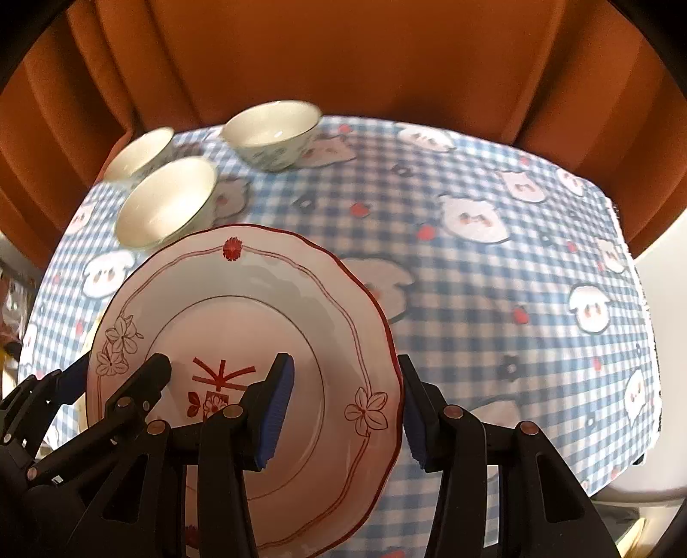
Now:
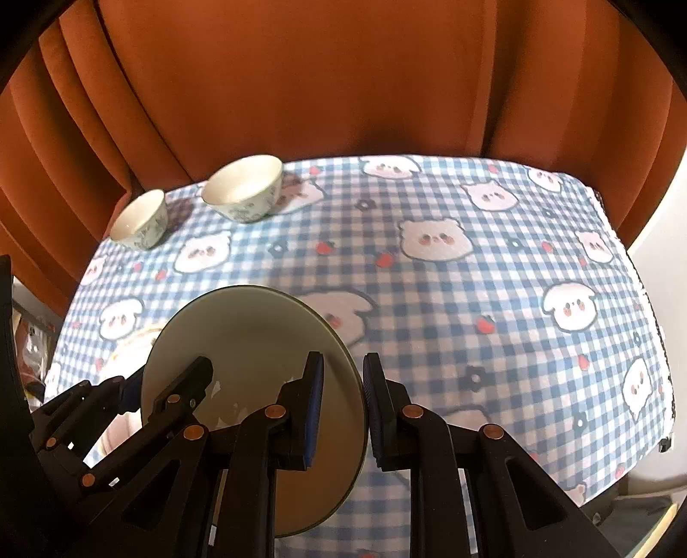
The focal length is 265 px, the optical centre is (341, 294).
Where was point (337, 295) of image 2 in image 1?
[376, 262]
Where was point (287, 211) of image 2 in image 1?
[315, 165]
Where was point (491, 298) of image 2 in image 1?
[526, 288]
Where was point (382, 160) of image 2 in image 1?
[417, 130]
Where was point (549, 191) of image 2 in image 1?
[573, 194]
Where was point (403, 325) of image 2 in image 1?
[445, 305]
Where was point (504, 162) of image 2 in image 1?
[534, 157]
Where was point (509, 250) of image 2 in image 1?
[540, 243]
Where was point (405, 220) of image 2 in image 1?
[443, 194]
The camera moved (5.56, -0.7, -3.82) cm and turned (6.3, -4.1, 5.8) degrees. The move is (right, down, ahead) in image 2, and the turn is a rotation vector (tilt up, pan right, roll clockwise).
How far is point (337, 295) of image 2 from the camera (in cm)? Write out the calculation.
Same point in image 1: (376, 262)
Lens distortion: small
Corrected for the turn = (376, 262) rotated by (-6.3, 4.1, -5.8) degrees = (393, 287)
Disparity in x = 393 - 337 = 56 px
Pixels from centre = 393 - 341 = 52 px
Depth = (focal length · move right - pixels from centre · move ahead) / disparity = (265 · 5.56 - 52 · (-3.82)) / 56 = (1473.4 - (-198.64)) / 56 = 1672.04 / 56 = 29.9 cm
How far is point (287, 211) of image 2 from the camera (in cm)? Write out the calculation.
Same point in image 1: (315, 165)
Lens distortion: too large to triangulate
Depth by eye ≈ 38.7 cm
